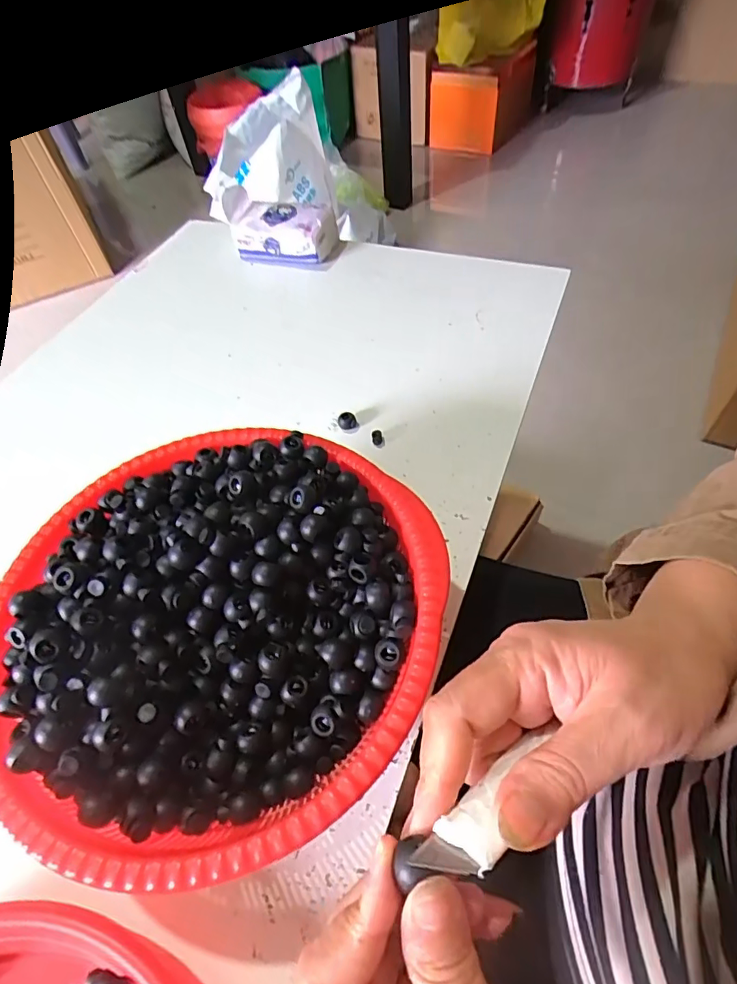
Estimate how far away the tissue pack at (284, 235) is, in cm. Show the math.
Edge pixels: (230, 230), (339, 240)
Physical size ~ 13.3 cm
Apparent size = sqrt((339 - 230)**2 + (240 - 230)**2) = 109 px
Focal length ~ 500 px
Distance from the camera = focal length * physical size / apparent size = 500 * 13.3 / 109 = 61.0 cm
